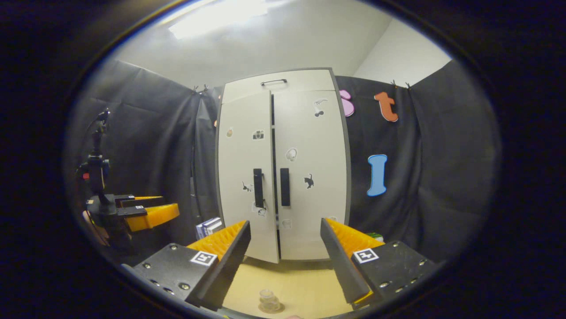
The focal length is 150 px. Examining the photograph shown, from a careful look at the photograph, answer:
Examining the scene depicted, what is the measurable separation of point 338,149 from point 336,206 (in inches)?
9.30

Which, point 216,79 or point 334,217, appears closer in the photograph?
point 334,217

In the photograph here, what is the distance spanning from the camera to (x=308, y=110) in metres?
0.505

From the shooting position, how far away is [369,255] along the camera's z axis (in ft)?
0.195

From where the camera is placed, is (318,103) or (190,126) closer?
(318,103)

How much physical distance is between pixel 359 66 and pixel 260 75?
2.247m

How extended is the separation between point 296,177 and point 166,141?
2.703 ft

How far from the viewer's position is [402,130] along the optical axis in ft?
2.489

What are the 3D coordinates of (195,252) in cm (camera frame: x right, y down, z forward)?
(-6.0, 6.9, 6.3)

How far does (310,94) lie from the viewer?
20.07 inches

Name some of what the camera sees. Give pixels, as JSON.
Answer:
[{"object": "small clear bottle", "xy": [268, 301]}]

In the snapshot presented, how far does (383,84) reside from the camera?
0.789 meters

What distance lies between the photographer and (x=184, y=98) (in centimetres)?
75.1

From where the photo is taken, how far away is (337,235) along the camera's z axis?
0.350 feet

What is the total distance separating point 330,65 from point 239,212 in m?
2.635

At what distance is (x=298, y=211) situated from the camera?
1.616 feet

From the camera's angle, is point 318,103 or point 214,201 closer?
point 318,103

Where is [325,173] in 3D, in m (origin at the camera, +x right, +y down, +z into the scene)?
(0.148, 0.041, 0.486)
